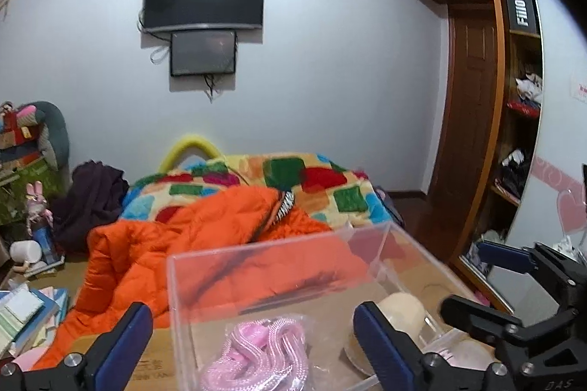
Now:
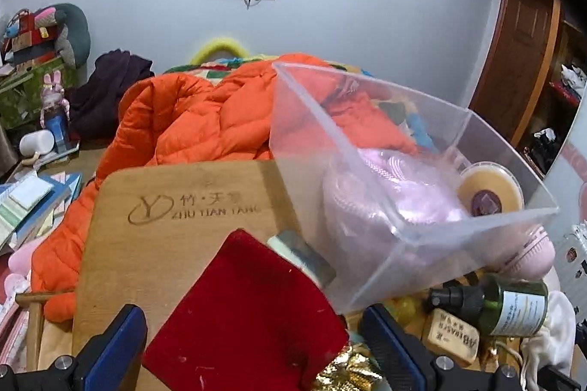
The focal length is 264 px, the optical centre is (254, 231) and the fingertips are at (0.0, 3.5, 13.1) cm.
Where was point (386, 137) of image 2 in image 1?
[305, 270]
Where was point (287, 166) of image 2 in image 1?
[189, 338]
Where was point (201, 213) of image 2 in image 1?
[131, 378]
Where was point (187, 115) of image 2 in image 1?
[136, 267]
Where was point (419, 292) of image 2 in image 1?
out of view
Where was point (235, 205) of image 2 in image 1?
[156, 371]
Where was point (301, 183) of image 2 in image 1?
[202, 350]
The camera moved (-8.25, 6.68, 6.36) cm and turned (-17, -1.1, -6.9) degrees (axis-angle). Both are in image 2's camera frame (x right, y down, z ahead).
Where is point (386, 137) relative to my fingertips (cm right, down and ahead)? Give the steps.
Match in image 1: (305, 270)
Lens distortion: too large to triangulate
Depth ≈ 22.3 cm
Right of the camera ≈ 13.0 cm
Down from the camera ≈ -9.2 cm
Offset = (right, down, depth) - fingertips = (13.0, -9.2, 22.3) - (0.0, 3.5, 13.1) = (13.0, -12.7, 9.2) cm
Between the fingers? no
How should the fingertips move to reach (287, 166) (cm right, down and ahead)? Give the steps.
Match in image 1: (189, 338)
Lens distortion: too large to triangulate
Depth ≈ 17.2 cm
Right of the camera ≈ 2.3 cm
Down from the camera ≈ -4.4 cm
Offset = (right, down, depth) - fingertips = (2.3, -4.4, 17.2) - (0.0, 3.5, 13.1) = (2.3, -7.9, 4.1) cm
Between the fingers? no
